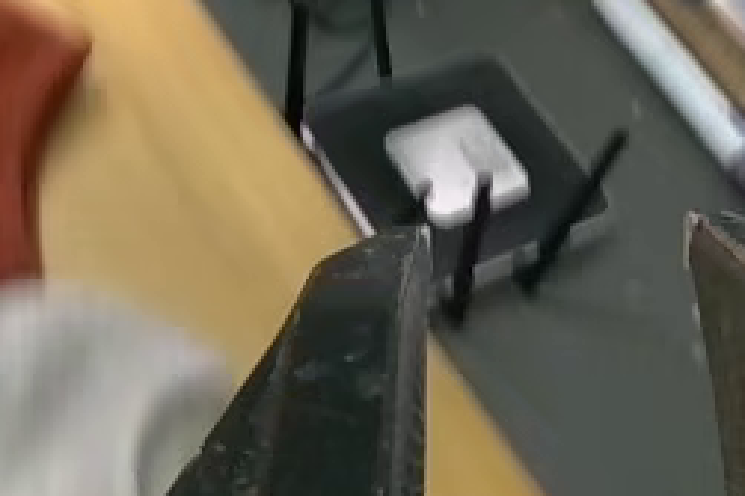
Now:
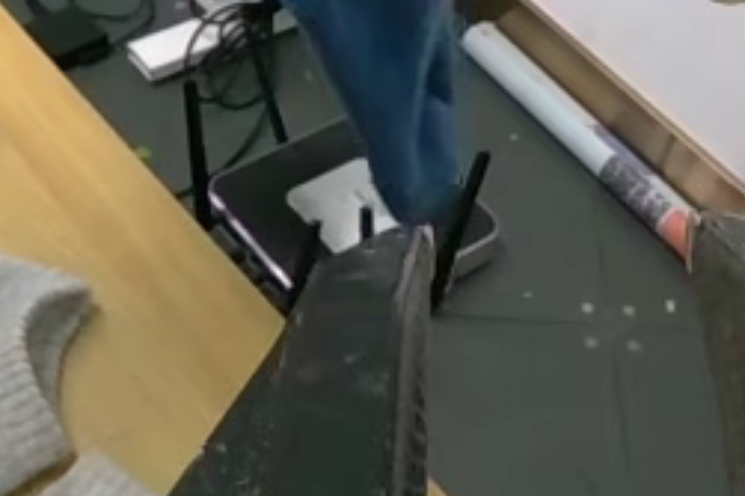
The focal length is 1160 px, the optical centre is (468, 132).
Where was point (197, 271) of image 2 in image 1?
hidden
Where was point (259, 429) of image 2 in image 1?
on the gripper
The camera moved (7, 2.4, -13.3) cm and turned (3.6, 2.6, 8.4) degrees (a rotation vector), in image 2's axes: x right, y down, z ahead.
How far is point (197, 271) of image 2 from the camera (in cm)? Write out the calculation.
Same point in image 1: hidden, so can't triangulate
Depth ~ 40.5 cm
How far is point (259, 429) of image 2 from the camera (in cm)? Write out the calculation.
Same point in image 1: it moves with the camera, so can't triangulate
Depth ~ 7.2 cm
